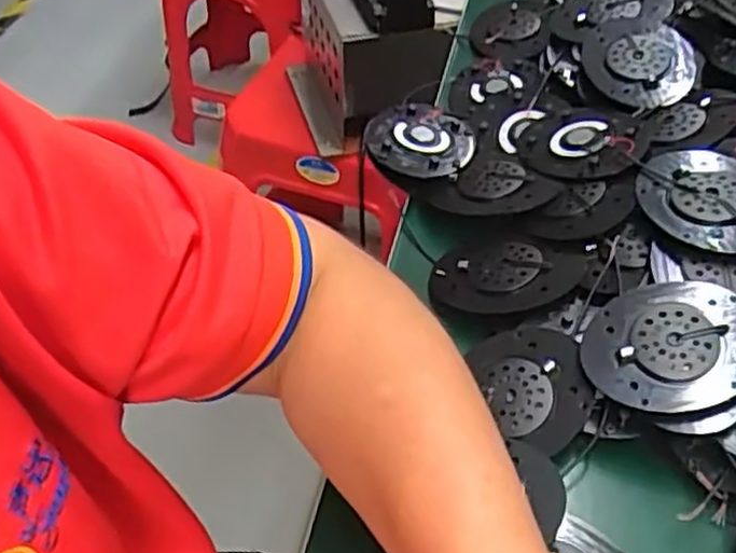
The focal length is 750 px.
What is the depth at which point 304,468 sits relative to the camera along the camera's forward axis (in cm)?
56.4

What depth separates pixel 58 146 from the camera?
0.24 m

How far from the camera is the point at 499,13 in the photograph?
1.990ft

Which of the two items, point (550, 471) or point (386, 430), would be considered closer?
point (386, 430)

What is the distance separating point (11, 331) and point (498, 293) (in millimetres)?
248

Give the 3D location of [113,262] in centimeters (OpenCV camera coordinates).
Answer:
(-8.0, -0.4, 24.5)

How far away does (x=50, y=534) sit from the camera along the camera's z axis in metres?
0.25

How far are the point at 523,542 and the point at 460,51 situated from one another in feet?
1.47

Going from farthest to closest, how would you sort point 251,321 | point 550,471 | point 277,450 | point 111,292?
point 277,450
point 550,471
point 251,321
point 111,292

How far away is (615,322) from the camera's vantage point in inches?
14.39

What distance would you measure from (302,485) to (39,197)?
382mm

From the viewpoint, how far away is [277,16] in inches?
52.82

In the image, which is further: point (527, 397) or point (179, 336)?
point (527, 397)

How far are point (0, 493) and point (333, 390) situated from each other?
110mm

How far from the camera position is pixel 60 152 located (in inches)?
9.30

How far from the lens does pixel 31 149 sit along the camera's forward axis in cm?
23.3

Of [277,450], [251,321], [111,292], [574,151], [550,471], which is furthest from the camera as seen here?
[277,450]

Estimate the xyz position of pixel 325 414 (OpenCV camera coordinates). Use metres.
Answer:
(-0.015, 0.050, 0.271)

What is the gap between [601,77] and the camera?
1.616 feet

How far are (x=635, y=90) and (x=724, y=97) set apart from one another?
0.05 metres

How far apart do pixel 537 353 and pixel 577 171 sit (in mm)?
128

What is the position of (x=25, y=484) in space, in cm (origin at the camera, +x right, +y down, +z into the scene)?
(-10.9, 6.7, 24.3)

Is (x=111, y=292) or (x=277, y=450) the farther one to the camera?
(x=277, y=450)
